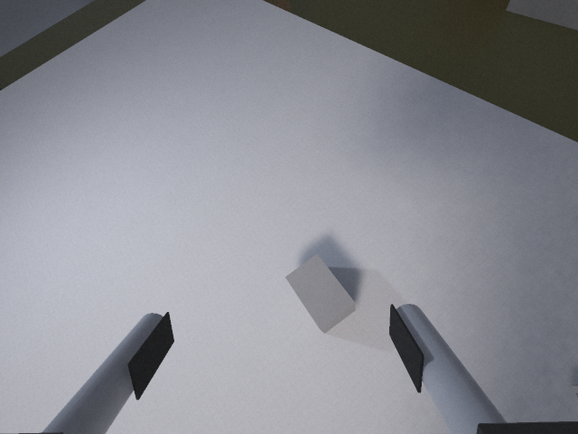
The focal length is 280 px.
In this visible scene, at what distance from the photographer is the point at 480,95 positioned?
56.33 inches

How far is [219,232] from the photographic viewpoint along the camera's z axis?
1.486 ft

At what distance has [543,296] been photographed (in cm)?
31.7

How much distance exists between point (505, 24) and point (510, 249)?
1990mm

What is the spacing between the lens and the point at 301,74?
1.942 feet

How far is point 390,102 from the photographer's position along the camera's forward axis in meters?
0.50

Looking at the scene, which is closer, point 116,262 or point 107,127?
point 116,262

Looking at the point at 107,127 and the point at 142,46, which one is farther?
the point at 142,46

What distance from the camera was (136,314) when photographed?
0.42 meters

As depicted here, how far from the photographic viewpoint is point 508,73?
1.46 meters

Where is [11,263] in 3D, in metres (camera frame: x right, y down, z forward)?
(-0.524, 0.088, 0.523)

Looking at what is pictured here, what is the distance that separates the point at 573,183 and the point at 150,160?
69.7 centimetres

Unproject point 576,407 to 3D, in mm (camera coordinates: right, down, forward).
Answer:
(280, 185, 270)

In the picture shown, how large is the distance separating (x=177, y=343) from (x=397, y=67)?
2.005 ft

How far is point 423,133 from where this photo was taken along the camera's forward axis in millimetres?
455

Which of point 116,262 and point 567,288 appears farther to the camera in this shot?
point 116,262

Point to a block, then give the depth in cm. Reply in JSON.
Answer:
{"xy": [321, 293], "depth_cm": 32.2}

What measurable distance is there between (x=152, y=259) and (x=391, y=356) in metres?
0.38
